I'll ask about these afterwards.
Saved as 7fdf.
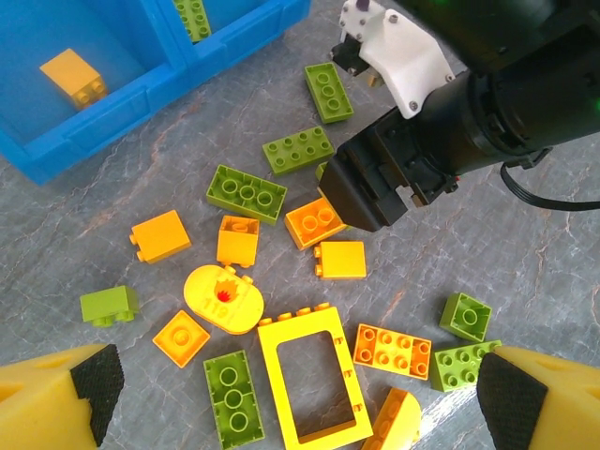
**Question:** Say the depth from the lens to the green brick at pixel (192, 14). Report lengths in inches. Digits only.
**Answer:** 14.9

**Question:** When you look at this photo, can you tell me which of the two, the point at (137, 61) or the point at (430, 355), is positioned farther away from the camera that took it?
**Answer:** point at (137, 61)

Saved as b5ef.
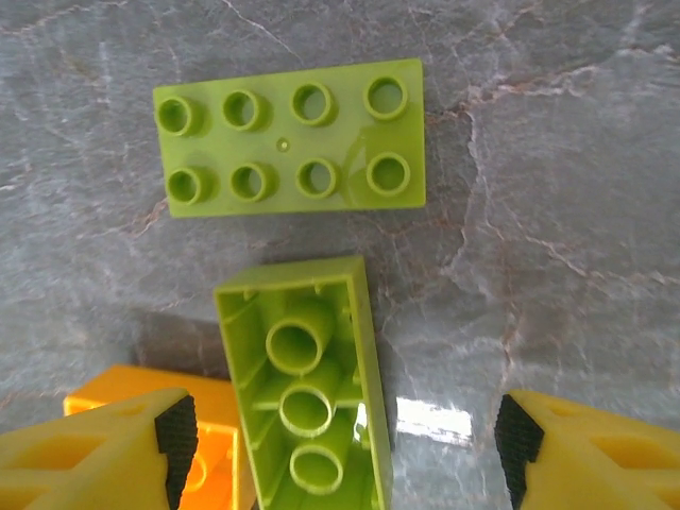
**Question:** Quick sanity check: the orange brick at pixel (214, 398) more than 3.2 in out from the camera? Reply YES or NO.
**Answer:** YES

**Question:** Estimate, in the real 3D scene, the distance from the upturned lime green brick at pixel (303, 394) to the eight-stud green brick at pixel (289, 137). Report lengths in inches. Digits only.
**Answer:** 2.4

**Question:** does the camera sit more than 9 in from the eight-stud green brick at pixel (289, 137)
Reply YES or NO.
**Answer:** NO

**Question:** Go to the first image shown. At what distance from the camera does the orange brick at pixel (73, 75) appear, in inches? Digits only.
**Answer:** 12.4

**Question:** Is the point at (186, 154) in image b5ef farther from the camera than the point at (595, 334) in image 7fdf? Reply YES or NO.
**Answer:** NO

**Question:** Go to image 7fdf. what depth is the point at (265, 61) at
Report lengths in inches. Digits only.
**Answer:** 15.4

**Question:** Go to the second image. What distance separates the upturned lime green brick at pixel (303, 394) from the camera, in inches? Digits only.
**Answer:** 3.9

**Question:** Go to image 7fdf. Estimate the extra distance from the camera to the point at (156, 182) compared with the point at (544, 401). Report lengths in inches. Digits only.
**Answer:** 10.4

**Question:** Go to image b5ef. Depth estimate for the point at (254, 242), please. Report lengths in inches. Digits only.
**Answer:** 4.4

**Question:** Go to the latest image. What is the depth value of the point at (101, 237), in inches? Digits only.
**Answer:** 4.7

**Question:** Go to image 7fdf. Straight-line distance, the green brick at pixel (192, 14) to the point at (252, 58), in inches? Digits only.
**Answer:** 2.9

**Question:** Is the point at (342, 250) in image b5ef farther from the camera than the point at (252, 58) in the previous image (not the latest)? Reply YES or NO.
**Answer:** NO

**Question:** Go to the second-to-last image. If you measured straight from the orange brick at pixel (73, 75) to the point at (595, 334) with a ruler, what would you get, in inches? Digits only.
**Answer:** 21.1

